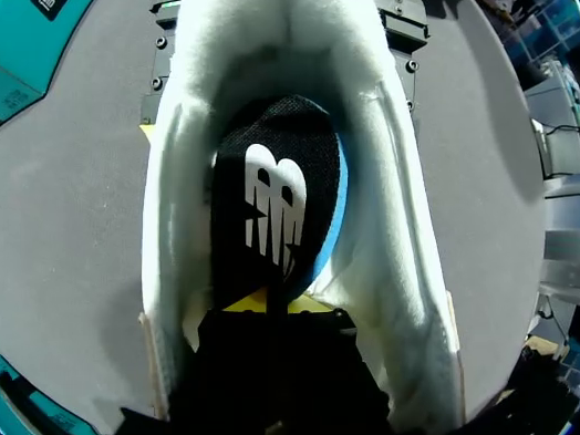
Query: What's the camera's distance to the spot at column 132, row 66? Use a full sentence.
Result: The spot at column 132, row 66 has a depth from the camera of 0.129 metres.
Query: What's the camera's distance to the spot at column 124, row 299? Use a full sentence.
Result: The spot at column 124, row 299 has a depth from the camera of 0.131 metres.
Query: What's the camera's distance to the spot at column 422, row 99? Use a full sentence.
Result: The spot at column 422, row 99 has a depth from the camera of 0.152 metres.
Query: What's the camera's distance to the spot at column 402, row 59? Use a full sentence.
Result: The spot at column 402, row 59 has a depth from the camera of 0.080 metres.
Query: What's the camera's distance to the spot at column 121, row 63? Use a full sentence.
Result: The spot at column 121, row 63 has a depth from the camera of 0.128 metres.
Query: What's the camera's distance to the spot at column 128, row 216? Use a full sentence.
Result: The spot at column 128, row 216 has a depth from the camera of 0.132 metres.
